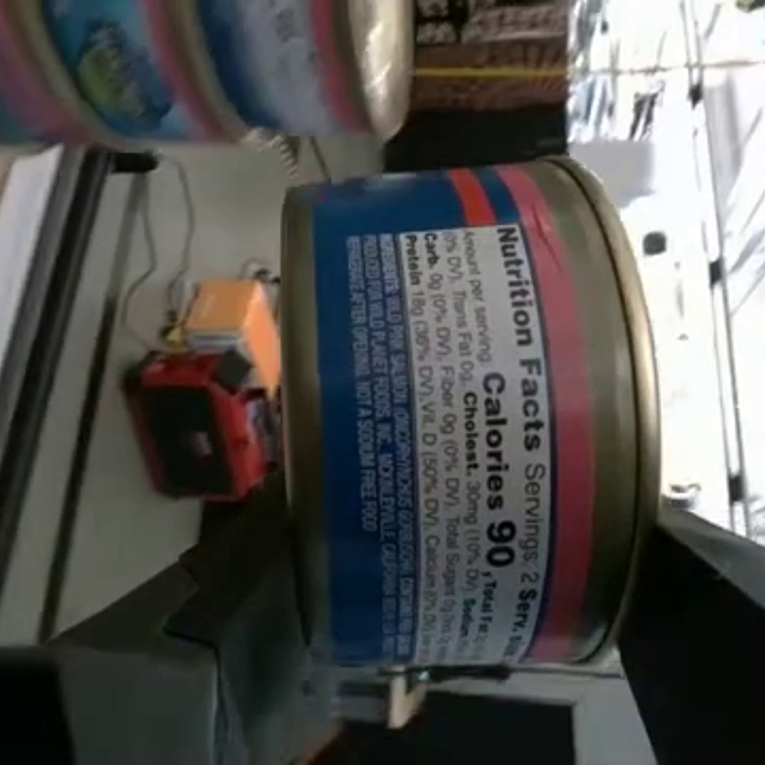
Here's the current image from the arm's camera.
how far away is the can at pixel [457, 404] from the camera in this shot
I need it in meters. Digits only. 0.082
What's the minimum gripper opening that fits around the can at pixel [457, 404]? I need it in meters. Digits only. 0.045
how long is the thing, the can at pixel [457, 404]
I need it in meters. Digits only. 0.070
